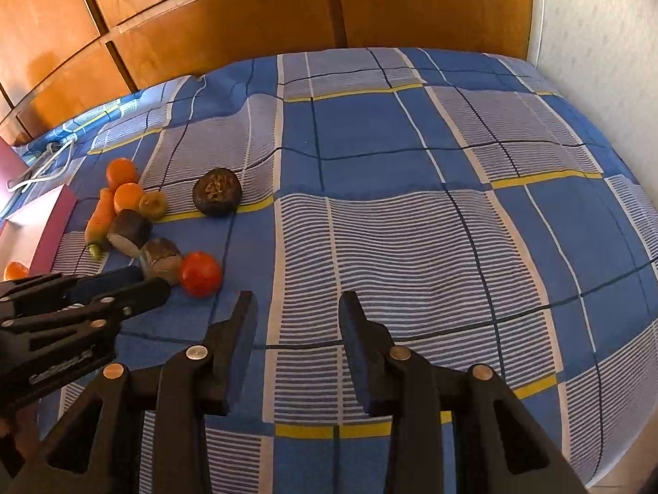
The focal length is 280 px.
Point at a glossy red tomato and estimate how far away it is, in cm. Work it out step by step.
Position in the image: (200, 272)
Edges: (200, 251), (200, 297)
Size in pixels = 297 - 251 = 46 px
True size ~ 2.9 cm
Depth = focal length * true size / size in pixels = 280 * 2.9 / 46 = 17.7 cm
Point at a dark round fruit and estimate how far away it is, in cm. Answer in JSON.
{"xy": [217, 191], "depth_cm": 21.3}
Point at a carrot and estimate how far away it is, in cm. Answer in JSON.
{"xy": [97, 228], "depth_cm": 21.3}
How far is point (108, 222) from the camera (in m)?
0.224
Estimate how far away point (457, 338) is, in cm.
12.7
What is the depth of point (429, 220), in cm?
18.0
